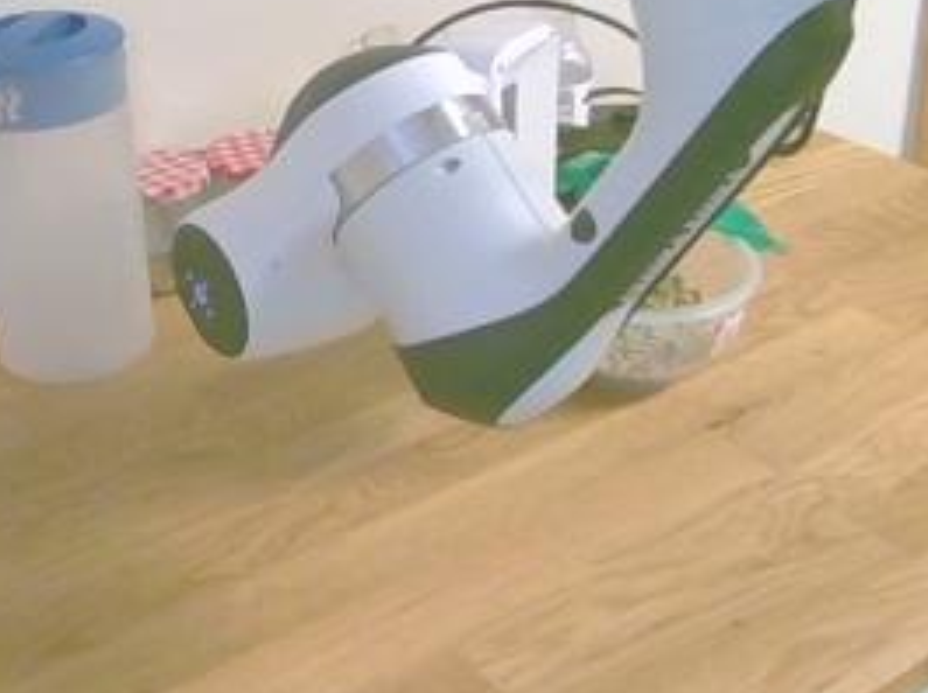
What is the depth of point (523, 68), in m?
0.771
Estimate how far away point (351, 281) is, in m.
0.671
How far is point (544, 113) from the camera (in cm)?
79.4
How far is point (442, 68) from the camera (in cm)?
62.6
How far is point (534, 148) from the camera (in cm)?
79.5
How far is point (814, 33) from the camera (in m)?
0.475
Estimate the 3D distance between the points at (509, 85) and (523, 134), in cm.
3.3
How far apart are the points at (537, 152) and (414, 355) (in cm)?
22.6
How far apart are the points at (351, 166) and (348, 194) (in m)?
0.013
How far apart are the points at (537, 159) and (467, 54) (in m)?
0.088
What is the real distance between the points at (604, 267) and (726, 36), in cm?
11.2
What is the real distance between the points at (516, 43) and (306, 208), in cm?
19.4
